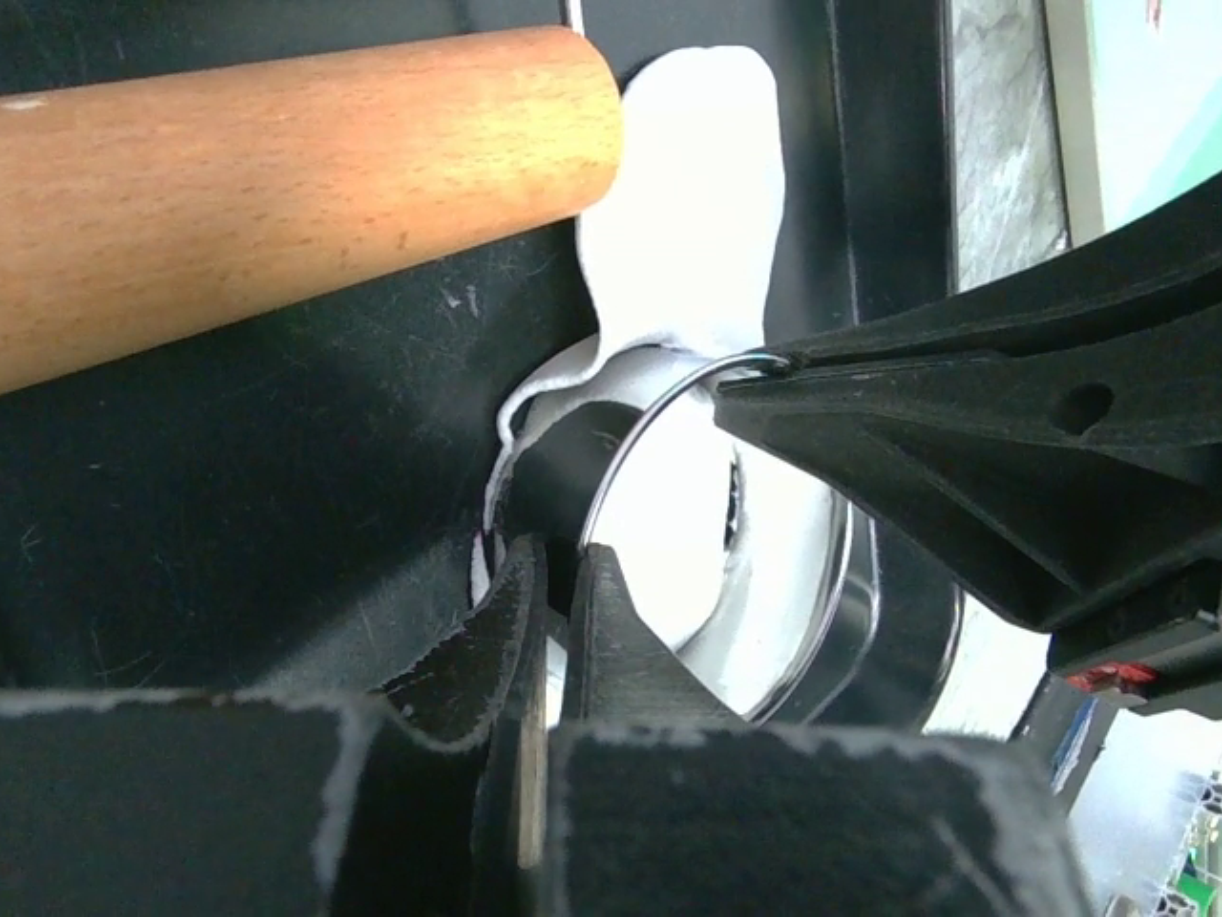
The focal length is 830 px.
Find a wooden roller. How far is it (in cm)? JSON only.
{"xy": [44, 230], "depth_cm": 8.4}
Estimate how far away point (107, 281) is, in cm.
8.9
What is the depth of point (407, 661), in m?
0.16
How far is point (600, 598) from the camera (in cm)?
11.0
